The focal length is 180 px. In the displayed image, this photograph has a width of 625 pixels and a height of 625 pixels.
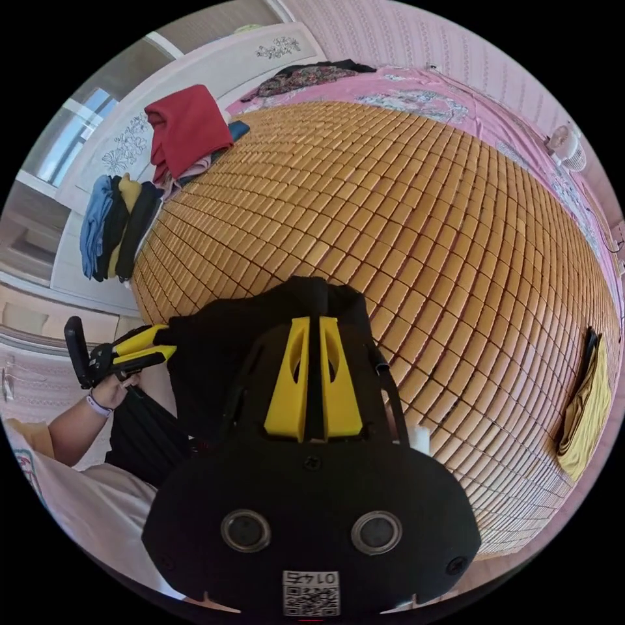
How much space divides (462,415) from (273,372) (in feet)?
0.716

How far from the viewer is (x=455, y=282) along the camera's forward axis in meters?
0.178

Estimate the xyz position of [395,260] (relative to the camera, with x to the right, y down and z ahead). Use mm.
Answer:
(99, -68, 201)

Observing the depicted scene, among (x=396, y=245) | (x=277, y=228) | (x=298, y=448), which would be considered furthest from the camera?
(x=277, y=228)

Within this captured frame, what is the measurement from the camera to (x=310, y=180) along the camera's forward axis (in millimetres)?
251

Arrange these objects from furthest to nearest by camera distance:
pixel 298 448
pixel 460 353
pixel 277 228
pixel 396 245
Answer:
pixel 277 228, pixel 396 245, pixel 460 353, pixel 298 448

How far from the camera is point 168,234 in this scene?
1.159ft

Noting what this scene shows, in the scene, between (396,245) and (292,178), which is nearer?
(396,245)

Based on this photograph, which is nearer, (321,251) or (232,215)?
(321,251)

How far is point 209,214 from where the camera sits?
30.8cm

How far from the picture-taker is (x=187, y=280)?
0.958 ft

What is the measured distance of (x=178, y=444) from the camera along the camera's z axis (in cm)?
25.7

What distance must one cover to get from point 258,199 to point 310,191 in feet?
0.312

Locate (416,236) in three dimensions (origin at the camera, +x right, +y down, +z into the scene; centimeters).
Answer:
(13.3, -10.3, 19.7)

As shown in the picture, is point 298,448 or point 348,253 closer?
point 298,448

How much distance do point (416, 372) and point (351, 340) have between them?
131 mm

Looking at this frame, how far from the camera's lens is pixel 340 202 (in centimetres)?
23.0

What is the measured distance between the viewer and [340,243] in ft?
0.730

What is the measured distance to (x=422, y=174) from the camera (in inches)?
8.00

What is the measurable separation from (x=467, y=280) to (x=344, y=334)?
0.195 meters

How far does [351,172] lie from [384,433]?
330mm

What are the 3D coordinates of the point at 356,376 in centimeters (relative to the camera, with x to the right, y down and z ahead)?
(1.9, 2.6, 7.6)

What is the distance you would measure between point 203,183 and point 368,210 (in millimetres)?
443
